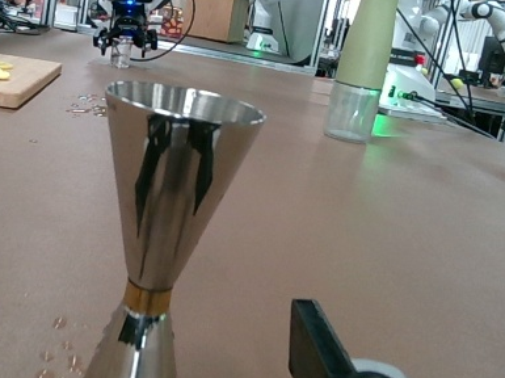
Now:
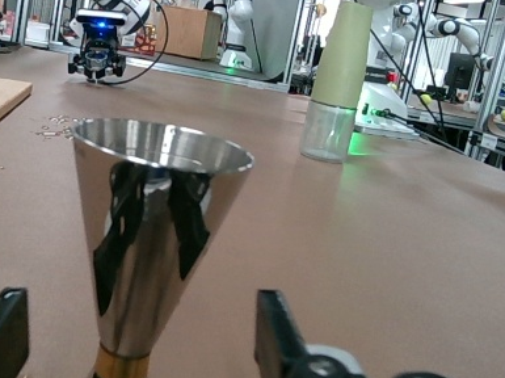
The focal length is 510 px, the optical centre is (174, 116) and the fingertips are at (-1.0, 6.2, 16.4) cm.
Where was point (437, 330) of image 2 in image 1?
[449, 299]
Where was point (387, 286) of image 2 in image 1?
[403, 259]
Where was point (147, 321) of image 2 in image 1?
[170, 256]
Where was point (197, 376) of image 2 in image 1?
[218, 326]
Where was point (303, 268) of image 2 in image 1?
[322, 239]
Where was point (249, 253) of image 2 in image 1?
[270, 225]
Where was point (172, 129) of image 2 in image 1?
[193, 92]
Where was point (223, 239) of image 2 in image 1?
[245, 211]
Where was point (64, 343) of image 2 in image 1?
[95, 293]
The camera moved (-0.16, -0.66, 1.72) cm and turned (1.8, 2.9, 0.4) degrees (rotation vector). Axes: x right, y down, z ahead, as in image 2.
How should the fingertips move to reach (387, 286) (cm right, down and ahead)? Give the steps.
In image 1: (403, 259)
Lens distortion: small, but the point shifts too little to triangulate reliably
Depth ≈ 34.5 cm
Right of the camera = (x − centre x) × depth ÷ focal length = (387 − 174) × 34.5 ÷ 510 = 14.4 cm
Down from the camera = (y − centre y) × depth ÷ focal length = (286 − 116) × 34.5 ÷ 510 = 11.5 cm
From the fingertips = (right, down, depth) − fingertips = (14.4, 11.5, 34.5) − (-1.0, 6.2, 16.4) = (15.4, 5.3, 18.1) cm
Between the fingers? no
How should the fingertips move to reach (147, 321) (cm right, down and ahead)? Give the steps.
In image 1: (170, 256)
Lens distortion: small
Corrected for the turn = (170, 256) rotated by (-1.8, -2.9, -0.4) degrees = (145, 274)
Disparity in y = 274 − 321 = -47 px
Pixels from centre = 274 − 116 = 158 px
Depth = (focal length × move down − pixels from centre × move ahead) ÷ disparity = (510 × (-0.66) − 158 × 1.72) ÷ (-47) = (-336.6 − 271.76) ÷ (-47) = -608.36 ÷ (-47) = 12.9 cm
Right of the camera = (x − centre x) × depth ÷ focal length = (147 − 174) × 12.9 ÷ 510 = -0.7 cm
Down from the camera = (y − centre y) × depth ÷ focal length = (321 − 116) × 12.9 ÷ 510 = 5.2 cm
From the fingertips = (right, down, depth) − fingertips = (-0.7, 5.2, 12.9) − (-1.0, 6.2, 16.4) = (0.3, -1.0, -3.5) cm
Between the fingers? maybe
